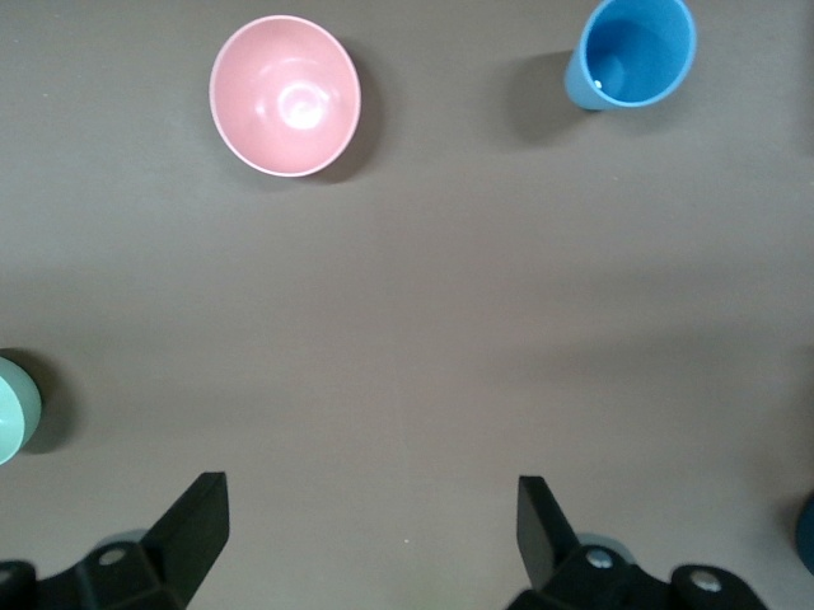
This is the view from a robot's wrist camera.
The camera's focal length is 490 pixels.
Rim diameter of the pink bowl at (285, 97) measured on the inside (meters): 0.127 metres
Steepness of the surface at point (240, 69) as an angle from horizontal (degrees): 53 deg
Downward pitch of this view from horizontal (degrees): 77 deg
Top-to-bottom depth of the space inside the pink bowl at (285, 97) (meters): 0.044 metres
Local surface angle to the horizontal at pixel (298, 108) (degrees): 3 deg
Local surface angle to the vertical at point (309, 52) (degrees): 39 deg
